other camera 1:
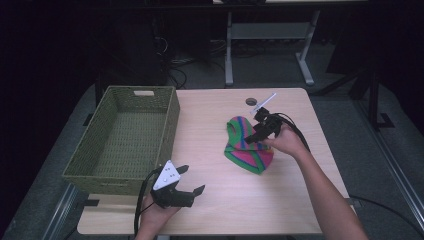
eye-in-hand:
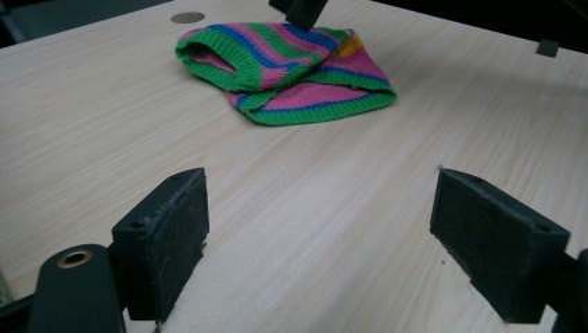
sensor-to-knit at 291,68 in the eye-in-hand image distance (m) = 0.29
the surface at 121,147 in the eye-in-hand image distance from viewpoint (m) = 0.25
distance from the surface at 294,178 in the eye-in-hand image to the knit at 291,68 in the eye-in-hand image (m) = 0.12
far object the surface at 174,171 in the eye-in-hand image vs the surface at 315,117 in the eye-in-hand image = surface at 315,117 in the eye-in-hand image
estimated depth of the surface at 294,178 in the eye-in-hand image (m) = 0.23
